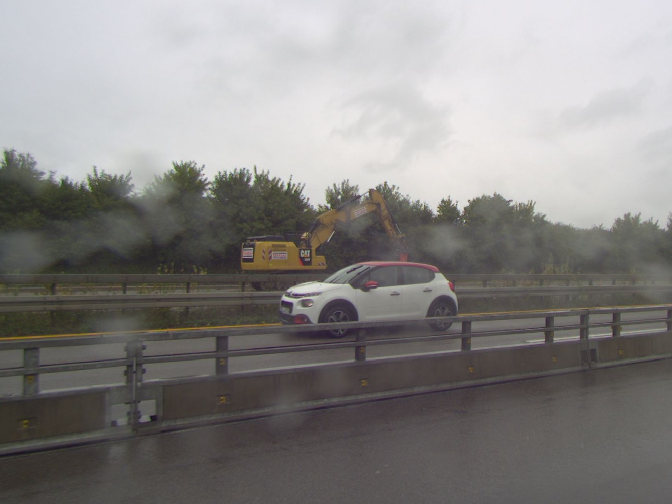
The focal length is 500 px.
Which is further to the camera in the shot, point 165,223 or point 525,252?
point 525,252

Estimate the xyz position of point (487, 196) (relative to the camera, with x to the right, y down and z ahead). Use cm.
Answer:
(1534, -542, 4881)

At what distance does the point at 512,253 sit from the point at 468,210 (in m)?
6.12

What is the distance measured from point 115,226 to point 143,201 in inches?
93.5

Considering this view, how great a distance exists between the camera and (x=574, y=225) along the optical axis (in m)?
54.9

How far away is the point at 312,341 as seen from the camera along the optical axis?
919cm

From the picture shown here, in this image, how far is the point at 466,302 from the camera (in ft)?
35.8

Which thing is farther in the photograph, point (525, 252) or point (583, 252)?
point (583, 252)

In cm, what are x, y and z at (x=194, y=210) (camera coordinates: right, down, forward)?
(-985, -283, 3600)

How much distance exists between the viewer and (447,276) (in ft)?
35.5

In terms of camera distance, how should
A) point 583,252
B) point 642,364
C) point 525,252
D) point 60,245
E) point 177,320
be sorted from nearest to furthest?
point 642,364, point 177,320, point 60,245, point 525,252, point 583,252

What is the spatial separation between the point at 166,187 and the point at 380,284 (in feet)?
94.8

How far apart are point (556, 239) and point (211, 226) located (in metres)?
36.3

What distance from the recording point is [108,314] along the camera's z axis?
36.9 feet

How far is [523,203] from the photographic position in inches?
2010

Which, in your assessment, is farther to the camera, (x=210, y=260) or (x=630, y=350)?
(x=210, y=260)

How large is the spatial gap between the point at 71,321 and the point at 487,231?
40357 mm

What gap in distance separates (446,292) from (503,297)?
676cm

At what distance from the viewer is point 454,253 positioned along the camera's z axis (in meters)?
45.0

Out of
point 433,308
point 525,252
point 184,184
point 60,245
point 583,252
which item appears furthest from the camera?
point 583,252

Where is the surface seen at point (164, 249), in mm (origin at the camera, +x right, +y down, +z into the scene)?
(-11613, -146, 35154)

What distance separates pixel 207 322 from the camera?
12.0 m

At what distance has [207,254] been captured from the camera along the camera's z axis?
3558 cm
